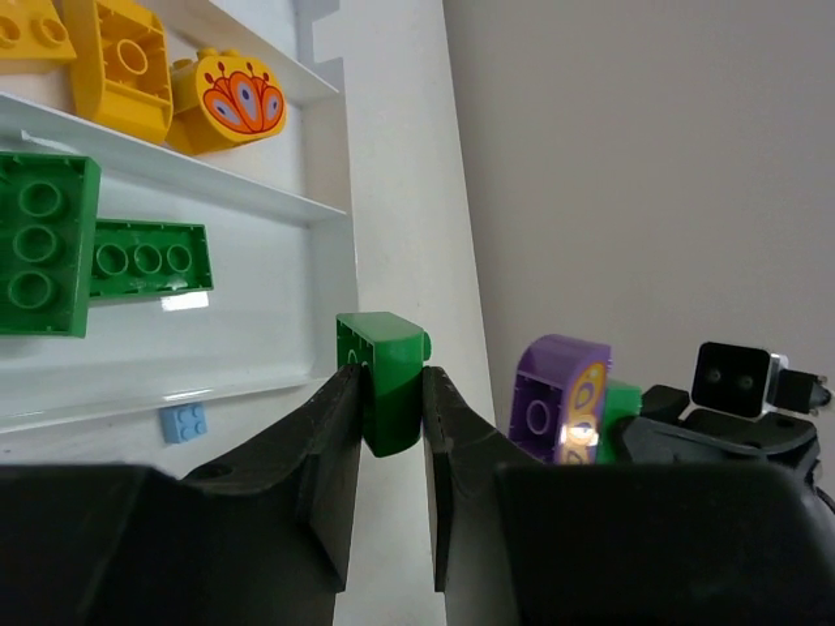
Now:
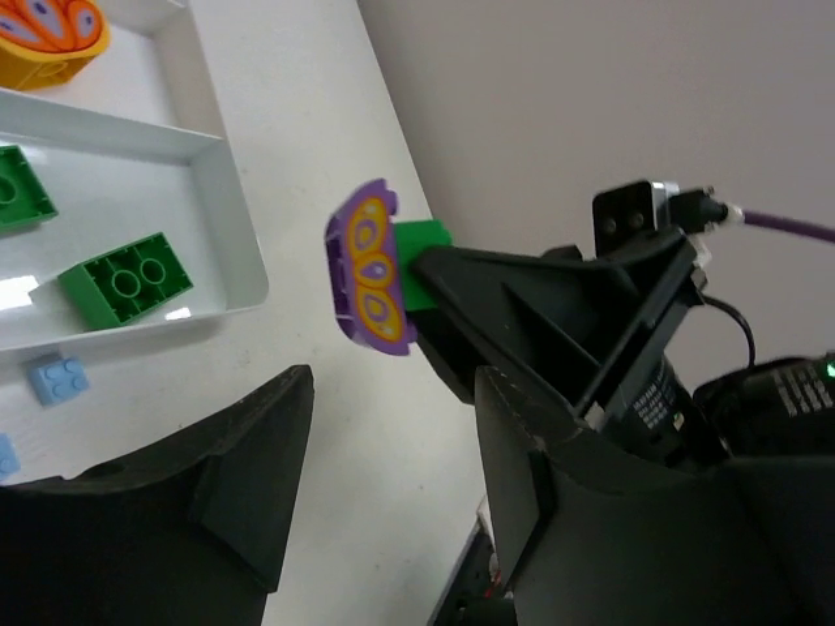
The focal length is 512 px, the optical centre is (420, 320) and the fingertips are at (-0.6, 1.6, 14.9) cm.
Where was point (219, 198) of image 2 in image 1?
[330, 265]
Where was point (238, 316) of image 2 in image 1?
[318, 382]
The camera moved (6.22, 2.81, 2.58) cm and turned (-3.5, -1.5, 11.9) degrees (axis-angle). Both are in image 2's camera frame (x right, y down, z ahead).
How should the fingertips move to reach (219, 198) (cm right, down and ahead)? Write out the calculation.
Same point in image 1: (330, 265)
Lens distortion: small
With the camera's turn undone = (330, 265) rotated by (3.5, 1.5, -11.9) degrees = (330, 252)
Disparity in x = 330 - 219 = 111 px
Pixels from centre = 330 - 420 = -90 px
Depth = (focal length * move right - pixels from centre * move ahead) / disparity = (512 * 6.22 - (-90) * 2.58) / 111 = (3184.64 - (-232.2)) / 111 = 3416.84 / 111 = 30.8 cm
Right of the camera = (x - centre x) * depth / focal length = (219 - 420) * 30.8 / 512 = -12.1 cm
Down from the camera = (y - centre y) * depth / focal length = (198 - 320) * 30.8 / 512 = -7.3 cm
Offset = (right, down, depth) - fingertips = (-12.1, -7.3, 30.8) - (-0.6, 1.6, 14.9) = (-11.5, -8.9, 15.9) cm
Would the fingertips close on that exact spot? no
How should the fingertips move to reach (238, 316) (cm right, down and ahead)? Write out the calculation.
Same point in image 1: (318, 382)
Lens distortion: small
With the camera's turn undone = (318, 382) rotated by (3.5, 1.5, -11.9) degrees = (344, 369)
Disparity in x = 344 - 238 = 106 px
Pixels from centre = 344 - 420 = -76 px
Depth = (focal length * move right - pixels from centre * move ahead) / disparity = (512 * 6.22 - (-76) * 2.58) / 106 = (3184.64 - (-196.08)) / 106 = 3380.72 / 106 = 31.9 cm
Right of the camera = (x - centre x) * depth / focal length = (238 - 420) * 31.9 / 512 = -11.3 cm
Down from the camera = (y - centre y) * depth / focal length = (316 - 320) * 31.9 / 512 = -0.2 cm
Offset = (right, down, depth) - fingertips = (-11.3, -0.2, 31.9) - (-0.6, 1.6, 14.9) = (-10.7, -1.8, 17.0) cm
Would the fingertips close on that exact spot? no
